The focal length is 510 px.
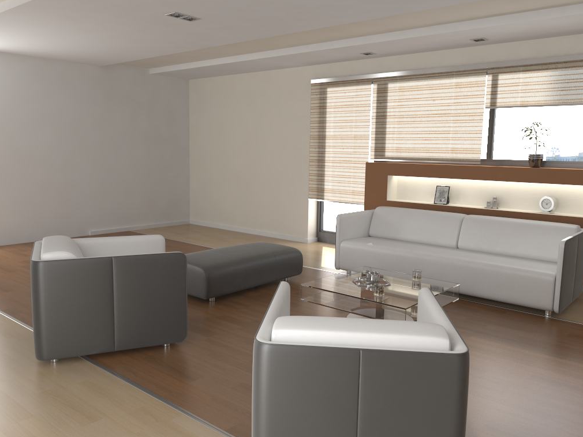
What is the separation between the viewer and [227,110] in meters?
8.29

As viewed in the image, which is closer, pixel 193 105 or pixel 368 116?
pixel 368 116

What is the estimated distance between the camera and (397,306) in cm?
344

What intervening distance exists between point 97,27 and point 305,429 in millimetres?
4710

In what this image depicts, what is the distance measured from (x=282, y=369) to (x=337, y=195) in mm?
5336

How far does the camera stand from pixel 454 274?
4.67m

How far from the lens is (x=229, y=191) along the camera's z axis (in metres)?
8.43

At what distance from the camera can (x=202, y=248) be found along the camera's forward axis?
272 inches

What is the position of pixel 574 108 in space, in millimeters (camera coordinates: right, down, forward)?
(2932, -1145, 5295)

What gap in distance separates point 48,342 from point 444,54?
5022 mm

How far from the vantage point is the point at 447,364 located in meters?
1.72

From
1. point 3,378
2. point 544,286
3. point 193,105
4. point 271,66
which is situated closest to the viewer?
point 3,378

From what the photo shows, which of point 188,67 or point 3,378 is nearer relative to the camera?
point 3,378

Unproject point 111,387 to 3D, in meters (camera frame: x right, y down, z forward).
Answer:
(-1.00, 0.94, 2.84)

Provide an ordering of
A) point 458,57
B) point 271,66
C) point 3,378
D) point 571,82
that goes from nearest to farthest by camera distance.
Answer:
point 3,378 < point 571,82 < point 458,57 < point 271,66

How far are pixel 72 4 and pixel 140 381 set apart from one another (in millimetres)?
3229

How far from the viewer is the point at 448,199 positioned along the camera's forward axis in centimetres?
611

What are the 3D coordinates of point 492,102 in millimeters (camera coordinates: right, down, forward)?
(2183, -1260, 5569)

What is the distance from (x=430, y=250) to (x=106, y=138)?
207 inches

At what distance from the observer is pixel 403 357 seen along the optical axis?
5.68 ft

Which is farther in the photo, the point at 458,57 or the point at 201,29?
the point at 458,57

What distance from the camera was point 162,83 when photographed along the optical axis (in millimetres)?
8457

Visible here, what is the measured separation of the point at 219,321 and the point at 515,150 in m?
3.85
